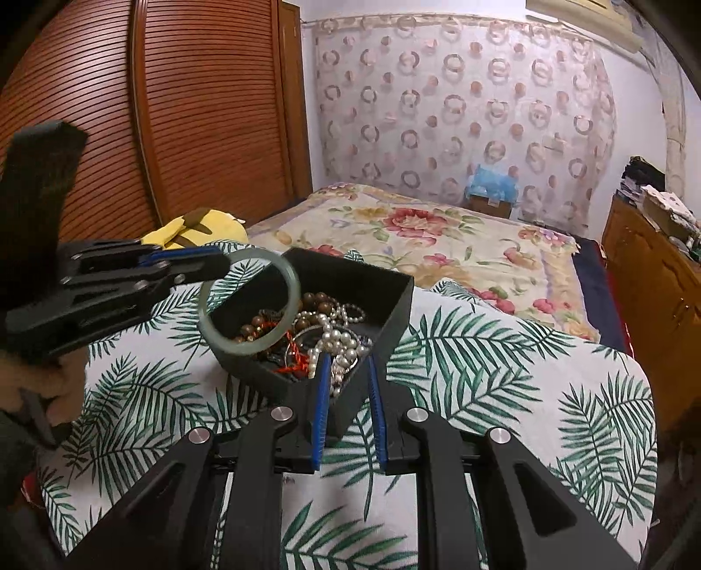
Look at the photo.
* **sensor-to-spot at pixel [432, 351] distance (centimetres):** 22.5
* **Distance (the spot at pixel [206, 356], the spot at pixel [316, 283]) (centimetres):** 13.3
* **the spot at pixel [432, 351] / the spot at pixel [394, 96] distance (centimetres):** 202.6
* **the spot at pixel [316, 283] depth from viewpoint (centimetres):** 27.0
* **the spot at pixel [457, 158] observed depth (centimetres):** 165.7
